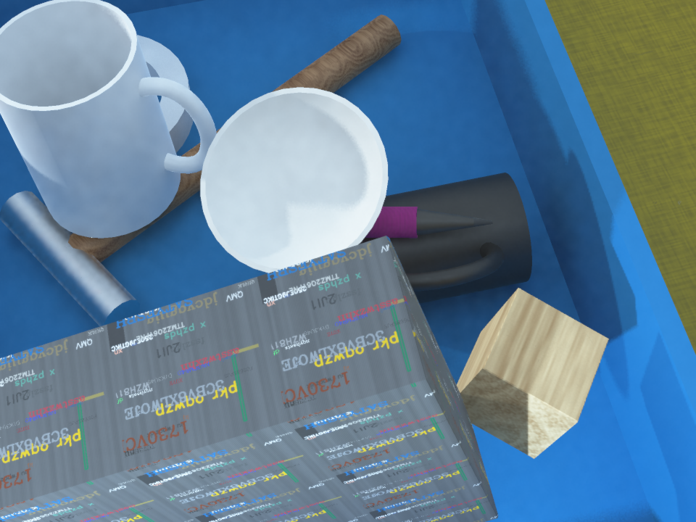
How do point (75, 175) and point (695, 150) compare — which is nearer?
point (75, 175)

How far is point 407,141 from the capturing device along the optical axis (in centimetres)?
78.1

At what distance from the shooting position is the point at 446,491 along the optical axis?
505 millimetres

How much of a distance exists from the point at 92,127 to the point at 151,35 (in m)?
0.222

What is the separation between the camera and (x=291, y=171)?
0.653 metres

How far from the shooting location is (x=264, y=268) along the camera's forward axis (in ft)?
2.049

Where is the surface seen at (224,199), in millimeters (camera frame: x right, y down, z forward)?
(-68, -34, 649)

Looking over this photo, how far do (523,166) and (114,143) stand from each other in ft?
0.883

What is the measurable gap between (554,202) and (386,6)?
0.225 metres

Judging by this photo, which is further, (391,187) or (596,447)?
(391,187)

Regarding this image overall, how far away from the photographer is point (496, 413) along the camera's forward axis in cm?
56.6

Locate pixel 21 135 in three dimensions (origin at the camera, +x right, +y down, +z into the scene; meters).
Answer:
(-0.180, -0.069, 0.646)

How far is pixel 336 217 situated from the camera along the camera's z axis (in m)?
0.641

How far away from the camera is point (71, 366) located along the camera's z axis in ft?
1.400

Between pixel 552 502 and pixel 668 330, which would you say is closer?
pixel 668 330

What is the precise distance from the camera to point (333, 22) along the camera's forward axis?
840 mm

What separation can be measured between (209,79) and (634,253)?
1.149 feet
